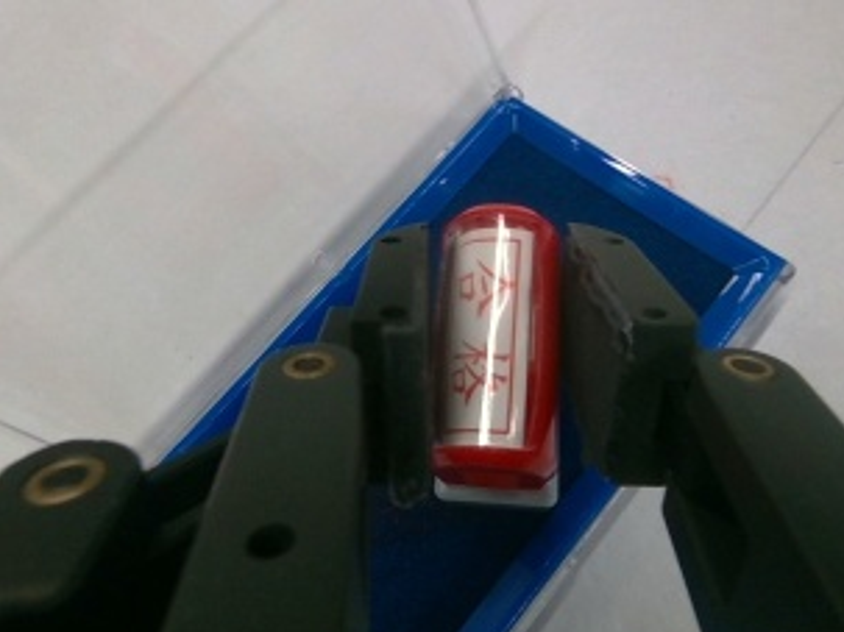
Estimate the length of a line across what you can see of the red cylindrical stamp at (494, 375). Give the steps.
Physical size ≈ 5.2 cm
Edge pixels: (492, 502), (498, 204)
Size in pixels = √((498 - 492)² + (502 - 204)²) = 298 px
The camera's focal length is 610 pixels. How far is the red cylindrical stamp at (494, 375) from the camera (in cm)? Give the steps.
Depth = focal length × physical size / size in pixels = 610 × 5.2 / 298 = 10.6 cm
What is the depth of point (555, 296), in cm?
10.8
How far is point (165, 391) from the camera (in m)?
0.163
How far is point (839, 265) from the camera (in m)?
0.151
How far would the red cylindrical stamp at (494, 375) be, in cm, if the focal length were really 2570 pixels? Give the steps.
Depth = focal length × physical size / size in pixels = 2570 × 5.2 / 298 = 44.8 cm
